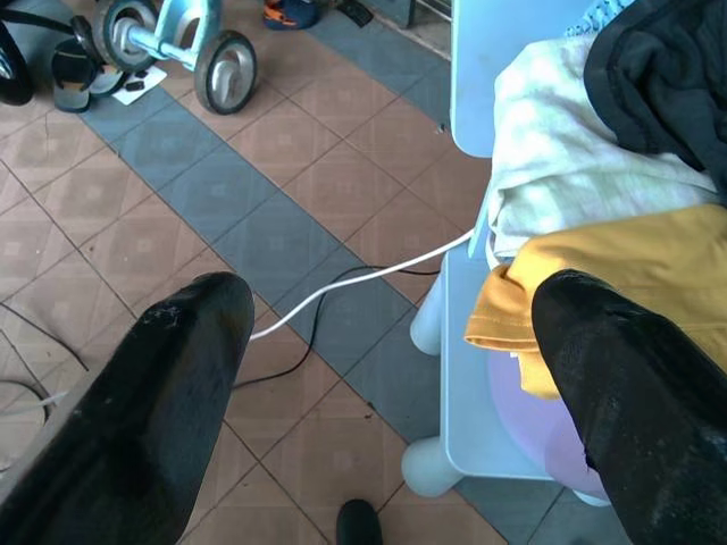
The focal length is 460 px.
[request] Looking at this photo, what's the depth of the point at (658, 288)? In centimetres, please.
[reply] 21.3
[request] Compute the depth of the point at (22, 286) in camera coordinates. In centimetres, please.
[reply] 92.4
[request] Need the farther of the point at (235, 430) and the point at (506, 98) from the camera.
[reply] point at (235, 430)
